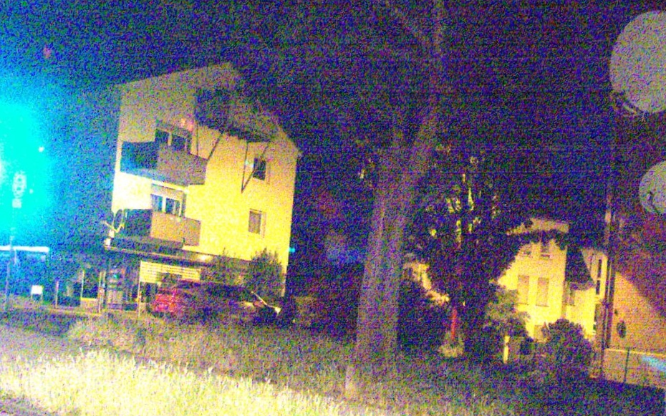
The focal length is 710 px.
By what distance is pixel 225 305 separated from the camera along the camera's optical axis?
75.0 feet

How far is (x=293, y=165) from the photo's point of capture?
3956 cm

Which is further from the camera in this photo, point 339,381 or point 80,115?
point 80,115

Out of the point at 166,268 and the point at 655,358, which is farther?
the point at 166,268

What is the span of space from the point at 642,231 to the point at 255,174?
20.8m

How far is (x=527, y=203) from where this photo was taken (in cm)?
2125

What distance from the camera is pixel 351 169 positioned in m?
23.5

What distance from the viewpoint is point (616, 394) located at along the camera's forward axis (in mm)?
13609

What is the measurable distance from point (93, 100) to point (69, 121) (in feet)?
6.66

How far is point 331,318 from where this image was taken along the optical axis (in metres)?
20.7

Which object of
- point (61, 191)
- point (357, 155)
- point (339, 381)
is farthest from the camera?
point (61, 191)

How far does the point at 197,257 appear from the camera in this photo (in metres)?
34.5

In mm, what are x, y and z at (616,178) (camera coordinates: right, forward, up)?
(9070, 21941, 945)

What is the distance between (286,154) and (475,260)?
63.8 feet

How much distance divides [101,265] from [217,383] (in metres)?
28.4

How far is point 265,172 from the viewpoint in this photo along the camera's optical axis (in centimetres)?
4065

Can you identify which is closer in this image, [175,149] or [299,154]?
[175,149]

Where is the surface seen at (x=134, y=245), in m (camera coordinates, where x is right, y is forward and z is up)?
(-9.08, 34.34, -1.78)

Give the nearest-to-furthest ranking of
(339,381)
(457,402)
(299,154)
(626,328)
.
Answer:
1. (457,402)
2. (339,381)
3. (626,328)
4. (299,154)

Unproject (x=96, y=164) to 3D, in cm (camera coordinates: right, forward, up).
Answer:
(-983, 3198, 162)

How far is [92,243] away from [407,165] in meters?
22.0

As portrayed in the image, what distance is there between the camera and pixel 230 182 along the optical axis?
3598 centimetres

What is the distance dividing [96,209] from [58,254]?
3.35 m
